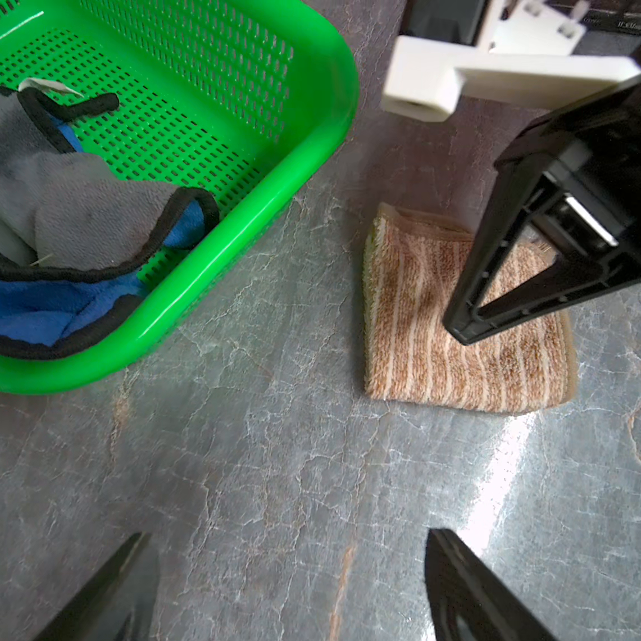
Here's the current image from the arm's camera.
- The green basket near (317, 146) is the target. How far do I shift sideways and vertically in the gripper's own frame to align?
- 1.3 centimetres right; 8.0 centimetres up
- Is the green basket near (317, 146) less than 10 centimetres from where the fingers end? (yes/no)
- no
